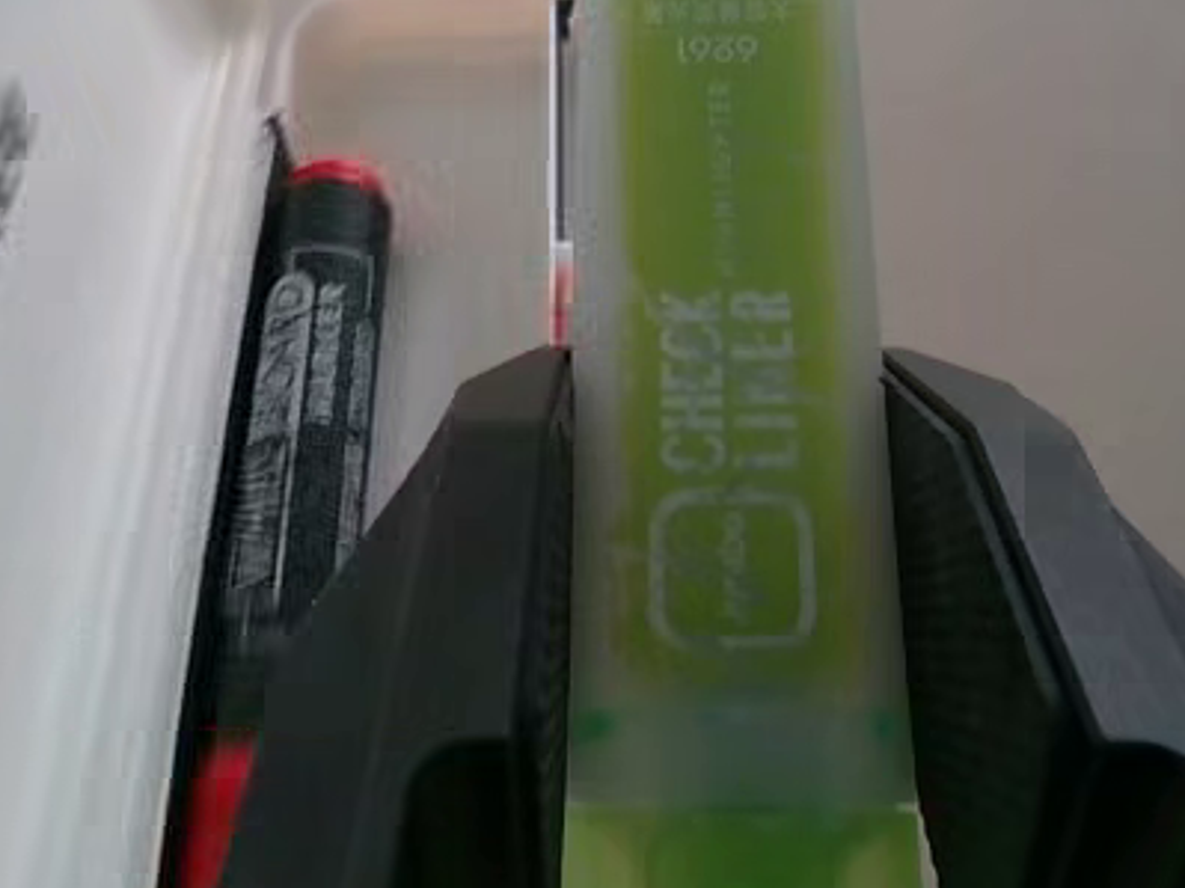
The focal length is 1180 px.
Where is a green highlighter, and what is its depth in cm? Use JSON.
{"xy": [726, 452], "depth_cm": 8.4}
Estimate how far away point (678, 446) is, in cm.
8.4
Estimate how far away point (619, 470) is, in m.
0.084
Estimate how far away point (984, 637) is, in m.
0.067
